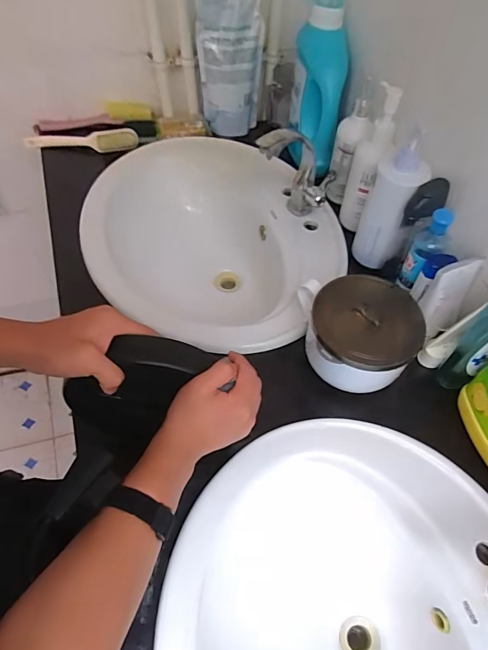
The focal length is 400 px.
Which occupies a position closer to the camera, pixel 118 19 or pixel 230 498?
pixel 230 498

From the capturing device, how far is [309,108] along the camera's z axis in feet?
2.795

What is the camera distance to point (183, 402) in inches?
15.08

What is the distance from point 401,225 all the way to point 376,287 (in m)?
0.167

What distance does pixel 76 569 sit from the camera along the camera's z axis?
11.13 inches

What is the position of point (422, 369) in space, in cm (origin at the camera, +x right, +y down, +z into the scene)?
(28.3, 7.6, 60.4)

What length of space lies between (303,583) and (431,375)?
367 mm

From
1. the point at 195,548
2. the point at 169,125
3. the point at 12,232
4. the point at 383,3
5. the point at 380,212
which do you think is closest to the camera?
the point at 195,548

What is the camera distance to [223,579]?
0.452 metres

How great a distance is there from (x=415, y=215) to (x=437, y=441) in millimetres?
333

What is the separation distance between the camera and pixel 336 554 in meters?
0.517

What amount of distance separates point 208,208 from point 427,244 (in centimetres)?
44.3

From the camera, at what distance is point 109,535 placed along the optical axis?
303 millimetres

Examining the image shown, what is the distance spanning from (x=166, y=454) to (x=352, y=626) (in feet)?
1.348

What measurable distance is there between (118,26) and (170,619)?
3.664 feet

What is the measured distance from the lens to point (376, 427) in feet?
1.706

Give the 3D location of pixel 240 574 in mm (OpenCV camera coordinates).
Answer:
(-4, 327, 463)

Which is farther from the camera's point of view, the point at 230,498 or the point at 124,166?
the point at 124,166

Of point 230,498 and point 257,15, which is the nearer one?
point 230,498

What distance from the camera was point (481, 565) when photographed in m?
0.405

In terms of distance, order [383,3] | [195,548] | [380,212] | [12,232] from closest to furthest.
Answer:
[195,548]
[380,212]
[383,3]
[12,232]

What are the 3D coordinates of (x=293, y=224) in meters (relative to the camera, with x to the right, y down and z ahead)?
(0.099, -0.173, 0.803)

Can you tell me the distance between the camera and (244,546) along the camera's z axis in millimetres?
474
